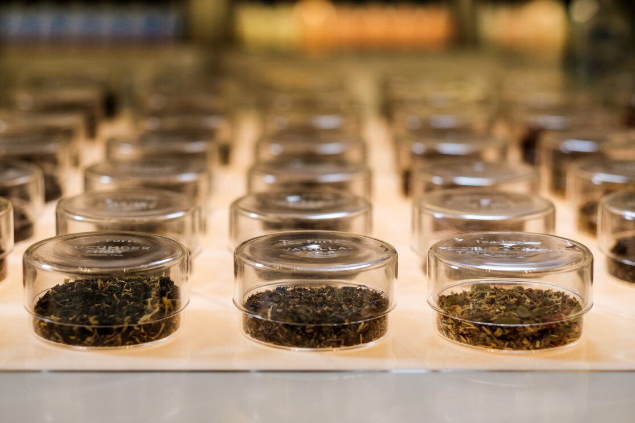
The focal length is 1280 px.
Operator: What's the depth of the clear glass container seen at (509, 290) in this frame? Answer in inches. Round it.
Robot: 29 inches
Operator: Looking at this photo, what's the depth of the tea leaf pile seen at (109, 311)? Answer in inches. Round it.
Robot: 29 inches
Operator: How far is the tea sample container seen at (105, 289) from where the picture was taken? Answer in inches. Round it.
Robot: 29 inches
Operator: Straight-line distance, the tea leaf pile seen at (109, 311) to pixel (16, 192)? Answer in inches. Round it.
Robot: 10 inches
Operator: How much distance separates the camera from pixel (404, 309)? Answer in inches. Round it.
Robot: 31 inches
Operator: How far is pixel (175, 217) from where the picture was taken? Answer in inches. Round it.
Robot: 34 inches
